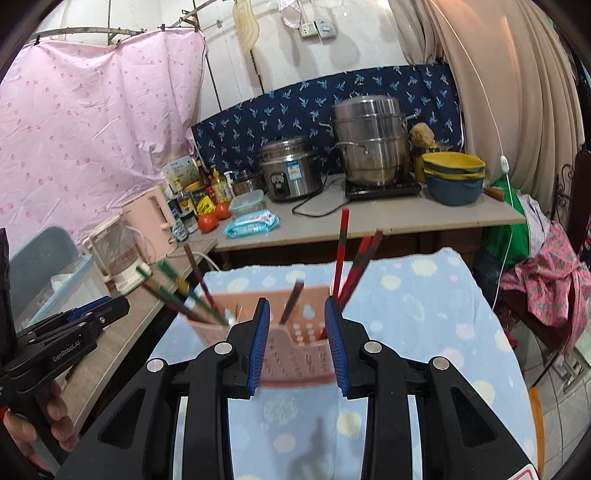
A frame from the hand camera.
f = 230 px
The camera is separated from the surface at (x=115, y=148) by 66 centimetres.
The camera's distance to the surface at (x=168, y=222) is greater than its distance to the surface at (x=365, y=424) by 47 centimetres.
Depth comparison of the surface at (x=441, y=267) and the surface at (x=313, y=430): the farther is the surface at (x=441, y=267).
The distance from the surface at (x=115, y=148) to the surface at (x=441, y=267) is 120 centimetres.
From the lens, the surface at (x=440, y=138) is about 80 centimetres away.
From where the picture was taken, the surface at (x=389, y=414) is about 5 centimetres away.
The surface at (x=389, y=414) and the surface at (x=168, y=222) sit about 81 centimetres from each other.
